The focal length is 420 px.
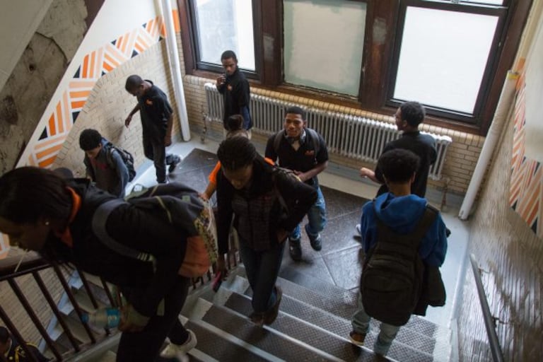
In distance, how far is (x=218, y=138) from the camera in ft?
22.8

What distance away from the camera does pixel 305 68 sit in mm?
5664

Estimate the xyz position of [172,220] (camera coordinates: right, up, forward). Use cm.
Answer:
(-46, -18, 192)

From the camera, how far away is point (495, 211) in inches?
135

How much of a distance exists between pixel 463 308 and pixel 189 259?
8.56 feet

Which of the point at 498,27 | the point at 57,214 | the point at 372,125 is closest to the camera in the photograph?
the point at 57,214

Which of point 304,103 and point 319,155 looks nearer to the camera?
point 319,155

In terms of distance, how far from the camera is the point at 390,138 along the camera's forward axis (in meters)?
5.29

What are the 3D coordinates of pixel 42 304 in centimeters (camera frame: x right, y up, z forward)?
(-261, -141, 475)

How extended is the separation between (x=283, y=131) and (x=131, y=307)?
6.99 ft

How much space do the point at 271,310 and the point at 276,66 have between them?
373 cm

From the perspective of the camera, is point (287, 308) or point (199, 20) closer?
point (287, 308)

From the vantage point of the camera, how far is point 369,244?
2545 millimetres

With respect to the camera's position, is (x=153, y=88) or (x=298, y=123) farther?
(x=153, y=88)

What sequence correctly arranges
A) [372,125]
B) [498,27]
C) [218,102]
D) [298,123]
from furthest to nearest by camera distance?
[218,102] > [372,125] > [498,27] > [298,123]

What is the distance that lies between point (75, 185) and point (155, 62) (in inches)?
186

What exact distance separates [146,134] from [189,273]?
12.2 ft

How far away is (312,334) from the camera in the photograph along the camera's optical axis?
309 centimetres

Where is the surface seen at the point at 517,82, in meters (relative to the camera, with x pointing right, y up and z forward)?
(2.46, 0.99, 4.16)

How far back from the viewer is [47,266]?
7.09ft

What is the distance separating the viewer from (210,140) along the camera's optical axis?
6961 mm

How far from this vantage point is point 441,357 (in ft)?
10.8

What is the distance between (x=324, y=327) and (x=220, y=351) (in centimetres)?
97
